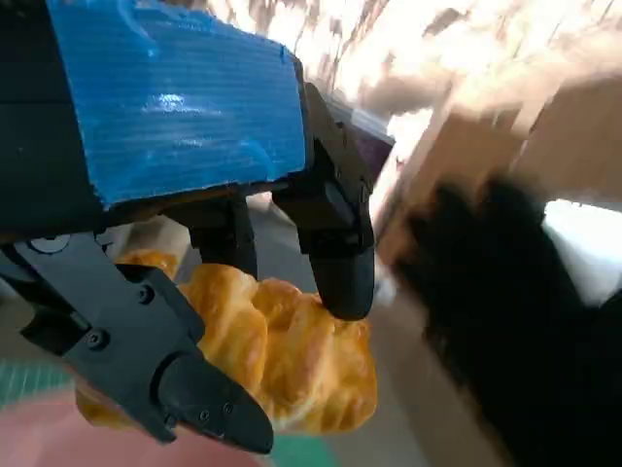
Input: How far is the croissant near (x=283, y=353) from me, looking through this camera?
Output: ~11.6 cm
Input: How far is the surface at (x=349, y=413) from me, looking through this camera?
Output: ~12.3 cm
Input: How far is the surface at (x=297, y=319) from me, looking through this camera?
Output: ~12.3 cm
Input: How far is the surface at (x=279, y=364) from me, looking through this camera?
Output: ~11.3 cm
